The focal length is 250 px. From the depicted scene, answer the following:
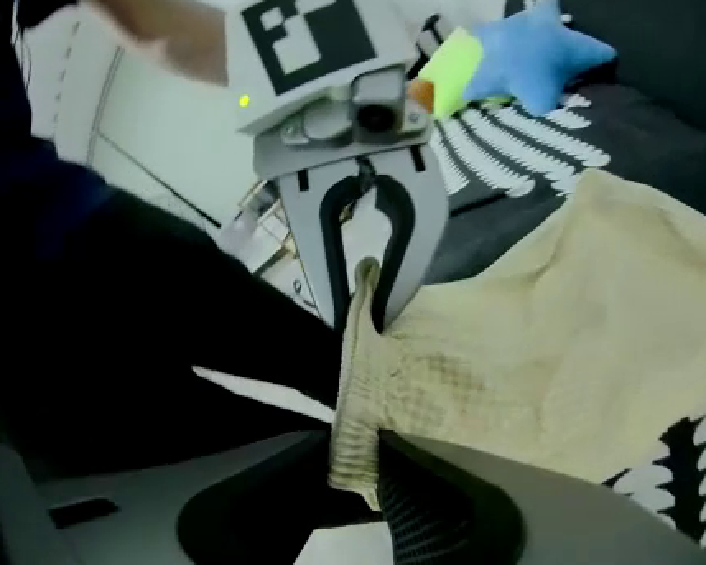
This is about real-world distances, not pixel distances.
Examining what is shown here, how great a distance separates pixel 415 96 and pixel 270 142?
36.07 inches

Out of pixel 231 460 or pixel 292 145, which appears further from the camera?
pixel 292 145

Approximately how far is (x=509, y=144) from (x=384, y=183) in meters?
0.46

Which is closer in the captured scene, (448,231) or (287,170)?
(287,170)

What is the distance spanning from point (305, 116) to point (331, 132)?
0.02m

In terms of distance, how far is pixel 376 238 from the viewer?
1.50 m

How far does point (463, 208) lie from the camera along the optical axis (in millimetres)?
399

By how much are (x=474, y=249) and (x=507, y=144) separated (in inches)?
11.35

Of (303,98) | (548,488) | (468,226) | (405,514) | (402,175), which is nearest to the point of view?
(548,488)

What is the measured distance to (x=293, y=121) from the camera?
12.4 centimetres

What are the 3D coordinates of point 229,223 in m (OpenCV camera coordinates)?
(-1.141, -0.568, 2.175)

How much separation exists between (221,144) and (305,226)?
237.0 centimetres

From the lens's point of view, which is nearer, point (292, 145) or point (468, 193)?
point (292, 145)

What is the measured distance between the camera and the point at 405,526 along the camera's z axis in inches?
2.93

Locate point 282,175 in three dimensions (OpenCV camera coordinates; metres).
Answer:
(-0.041, -0.064, 0.141)

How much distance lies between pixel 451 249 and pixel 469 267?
57mm

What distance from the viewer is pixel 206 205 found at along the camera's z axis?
2.19 meters

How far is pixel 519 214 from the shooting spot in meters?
0.31

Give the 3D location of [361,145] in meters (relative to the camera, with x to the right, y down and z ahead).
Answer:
(0.004, -0.076, 0.131)

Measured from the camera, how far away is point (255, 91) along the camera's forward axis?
0.327 feet

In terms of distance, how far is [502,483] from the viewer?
51mm

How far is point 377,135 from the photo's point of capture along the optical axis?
122mm

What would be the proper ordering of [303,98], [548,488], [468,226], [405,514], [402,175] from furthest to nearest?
[468,226] → [402,175] → [303,98] → [405,514] → [548,488]
